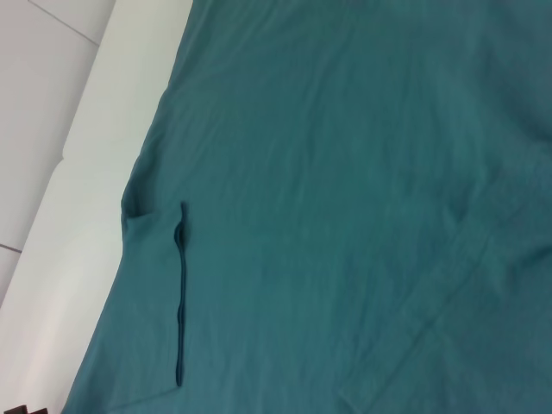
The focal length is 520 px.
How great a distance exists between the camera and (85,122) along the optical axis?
0.828m

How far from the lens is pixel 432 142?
0.344 metres

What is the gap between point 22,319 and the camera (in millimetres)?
706

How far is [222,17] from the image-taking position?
627 mm

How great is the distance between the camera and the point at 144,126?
2.209ft

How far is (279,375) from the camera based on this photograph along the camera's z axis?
36.1 centimetres

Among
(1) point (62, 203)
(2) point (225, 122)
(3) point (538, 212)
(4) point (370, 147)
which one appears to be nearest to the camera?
(3) point (538, 212)

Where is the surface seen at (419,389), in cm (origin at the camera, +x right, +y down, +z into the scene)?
(7.5, 9.9, 28.7)

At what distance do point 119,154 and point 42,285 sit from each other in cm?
20.3

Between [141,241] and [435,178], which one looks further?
[141,241]

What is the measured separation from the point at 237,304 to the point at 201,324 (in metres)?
0.044

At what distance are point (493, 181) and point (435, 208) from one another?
0.038 meters

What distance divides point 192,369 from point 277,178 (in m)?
0.171

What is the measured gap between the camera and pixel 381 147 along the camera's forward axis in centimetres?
37.5

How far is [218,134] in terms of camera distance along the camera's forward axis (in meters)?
0.535

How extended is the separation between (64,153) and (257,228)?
53.5cm

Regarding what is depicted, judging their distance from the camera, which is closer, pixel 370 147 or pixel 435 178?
pixel 435 178

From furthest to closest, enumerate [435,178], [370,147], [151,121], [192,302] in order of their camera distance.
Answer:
[151,121] > [192,302] > [370,147] > [435,178]

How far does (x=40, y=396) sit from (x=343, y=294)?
42.1 cm

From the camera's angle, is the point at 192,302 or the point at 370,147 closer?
the point at 370,147

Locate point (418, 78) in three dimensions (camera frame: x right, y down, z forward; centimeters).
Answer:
(9.8, -9.3, 37.5)

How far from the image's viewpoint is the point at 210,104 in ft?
1.870

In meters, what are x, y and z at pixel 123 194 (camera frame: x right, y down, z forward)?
(-0.175, -0.016, 0.584)
